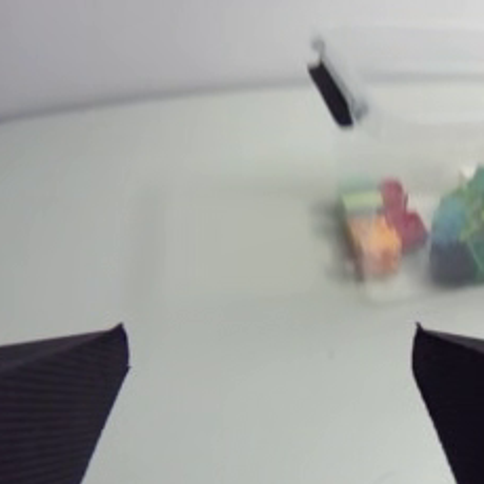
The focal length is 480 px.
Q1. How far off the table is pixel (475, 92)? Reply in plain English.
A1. Measured up from the table, pixel (475, 92) is at 117 millimeters.

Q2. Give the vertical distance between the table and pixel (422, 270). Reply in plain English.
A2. Relative to the table, the height of pixel (422, 270) is 27 millimeters.

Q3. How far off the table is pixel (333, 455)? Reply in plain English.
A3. Measured up from the table, pixel (333, 455) is at 0 millimeters.

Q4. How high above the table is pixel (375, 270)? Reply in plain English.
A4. Measured up from the table, pixel (375, 270) is at 23 millimeters.

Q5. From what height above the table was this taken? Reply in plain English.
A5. The lens's height over the table is 298 millimeters.

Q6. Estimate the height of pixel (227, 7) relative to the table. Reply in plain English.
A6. Relative to the table, the height of pixel (227, 7) is 130 millimeters.

